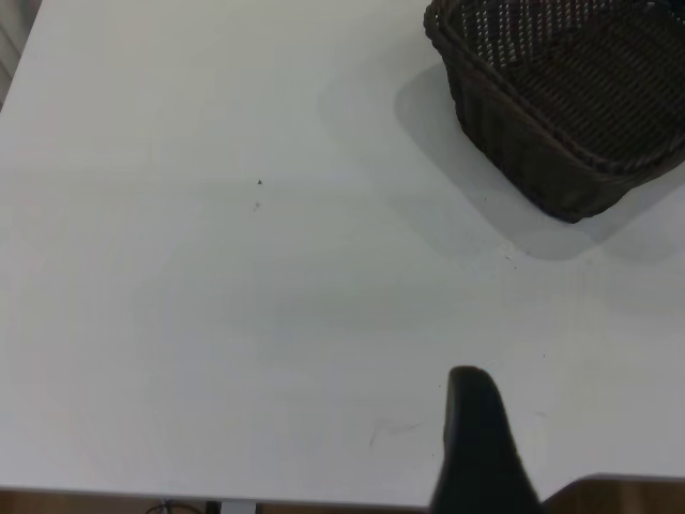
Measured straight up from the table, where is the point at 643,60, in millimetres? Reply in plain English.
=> Measured up from the table, the point at 643,60 is at 17 mm.
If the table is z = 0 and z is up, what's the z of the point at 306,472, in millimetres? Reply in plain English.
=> The point at 306,472 is 0 mm above the table.
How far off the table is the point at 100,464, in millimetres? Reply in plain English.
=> The point at 100,464 is 0 mm above the table.
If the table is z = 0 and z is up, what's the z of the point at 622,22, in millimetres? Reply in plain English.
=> Relative to the table, the height of the point at 622,22 is 35 mm.
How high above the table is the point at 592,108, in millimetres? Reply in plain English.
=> Measured up from the table, the point at 592,108 is at 15 mm.
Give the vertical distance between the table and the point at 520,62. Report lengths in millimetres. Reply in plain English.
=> The point at 520,62 is 24 mm above the table.
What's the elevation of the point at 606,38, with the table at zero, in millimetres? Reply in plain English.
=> The point at 606,38 is 25 mm above the table.
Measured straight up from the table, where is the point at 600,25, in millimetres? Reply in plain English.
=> Measured up from the table, the point at 600,25 is at 33 mm.
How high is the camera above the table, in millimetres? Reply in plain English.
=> The lens's height over the table is 425 mm.
